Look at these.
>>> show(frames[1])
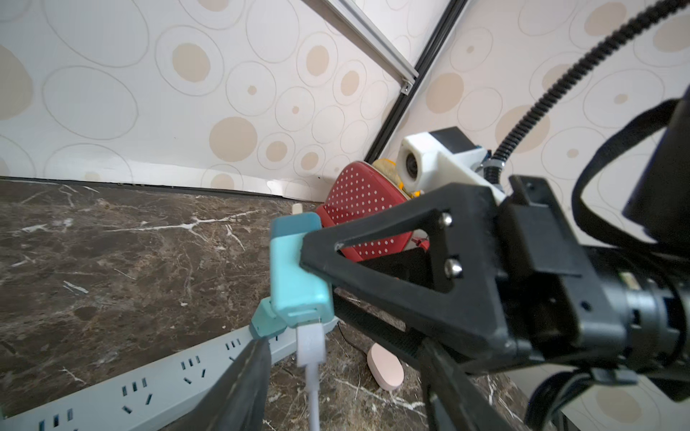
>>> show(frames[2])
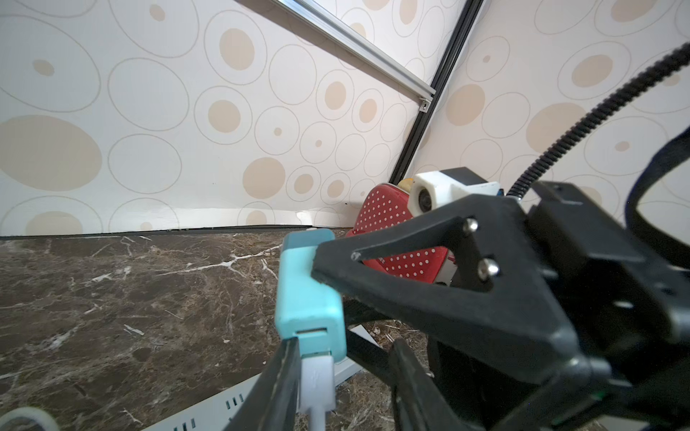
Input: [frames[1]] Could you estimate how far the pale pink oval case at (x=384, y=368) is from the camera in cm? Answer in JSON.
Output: {"answer_cm": 34.8}
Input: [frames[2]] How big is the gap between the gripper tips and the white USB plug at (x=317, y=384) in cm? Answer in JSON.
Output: {"answer_cm": 1.4}
